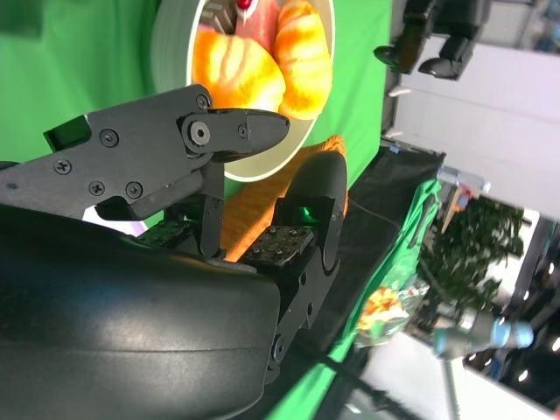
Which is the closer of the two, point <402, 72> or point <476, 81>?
Of point <402, 72> and point <476, 81>, the lower depth value goes to point <402, 72>.

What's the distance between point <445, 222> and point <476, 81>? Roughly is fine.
Going straight from point <445, 222> to point <476, 81> covers 146 centimeters.

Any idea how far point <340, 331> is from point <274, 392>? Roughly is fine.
As the crow flies, point <340, 331> to point <274, 392> is 23 centimeters.

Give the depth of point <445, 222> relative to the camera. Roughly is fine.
The depth of point <445, 222> is 315 centimeters.

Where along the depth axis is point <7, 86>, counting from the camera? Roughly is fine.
From where the picture was taken, point <7, 86> is about 22 centimeters away.

